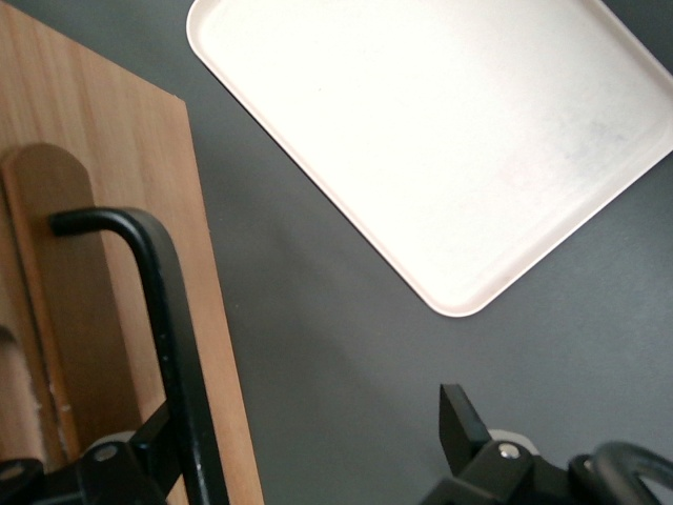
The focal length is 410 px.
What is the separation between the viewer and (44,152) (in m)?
0.129

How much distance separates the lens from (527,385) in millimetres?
382

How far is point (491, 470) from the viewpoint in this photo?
0.090 m

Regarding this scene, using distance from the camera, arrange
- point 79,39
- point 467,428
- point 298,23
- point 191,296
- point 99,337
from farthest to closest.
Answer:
point 79,39 > point 298,23 > point 191,296 > point 99,337 > point 467,428

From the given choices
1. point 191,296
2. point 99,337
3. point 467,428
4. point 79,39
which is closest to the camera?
point 467,428

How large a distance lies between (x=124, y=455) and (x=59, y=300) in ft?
0.182

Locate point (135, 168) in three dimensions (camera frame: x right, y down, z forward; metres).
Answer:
(-0.093, -0.038, 0.182)

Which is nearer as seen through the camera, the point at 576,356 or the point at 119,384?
the point at 119,384

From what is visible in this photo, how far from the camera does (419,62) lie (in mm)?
357

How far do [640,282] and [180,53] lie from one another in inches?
18.65

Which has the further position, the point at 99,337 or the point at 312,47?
the point at 312,47

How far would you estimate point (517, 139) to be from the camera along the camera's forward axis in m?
0.354

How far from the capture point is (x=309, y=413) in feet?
1.362

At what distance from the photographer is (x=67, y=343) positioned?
0.125m

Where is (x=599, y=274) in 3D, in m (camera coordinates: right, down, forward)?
(0.232, 0.019, 0.360)

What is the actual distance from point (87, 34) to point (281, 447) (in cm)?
46.0

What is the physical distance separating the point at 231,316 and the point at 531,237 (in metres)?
0.298

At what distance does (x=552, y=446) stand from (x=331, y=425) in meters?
0.215

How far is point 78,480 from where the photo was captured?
0.306 feet

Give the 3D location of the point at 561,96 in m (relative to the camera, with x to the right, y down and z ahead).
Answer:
(0.189, -0.135, 0.345)

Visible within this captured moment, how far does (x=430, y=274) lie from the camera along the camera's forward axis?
1.244ft

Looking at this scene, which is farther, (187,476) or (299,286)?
(299,286)

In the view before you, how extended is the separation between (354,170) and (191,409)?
29.1cm
